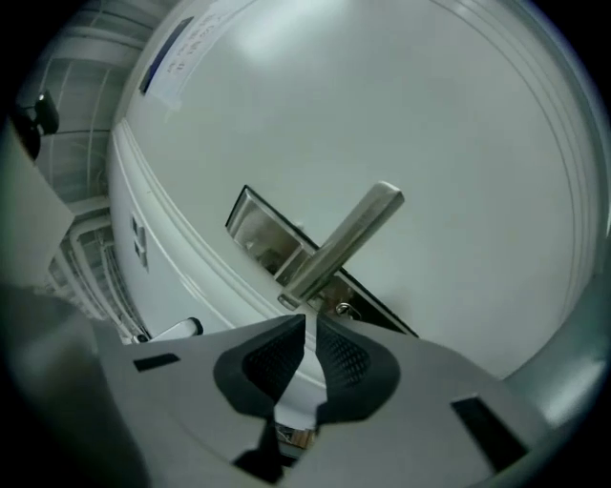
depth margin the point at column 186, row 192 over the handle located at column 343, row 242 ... 4in
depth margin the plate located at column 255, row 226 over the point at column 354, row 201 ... 1in
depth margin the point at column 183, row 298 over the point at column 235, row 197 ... 6in
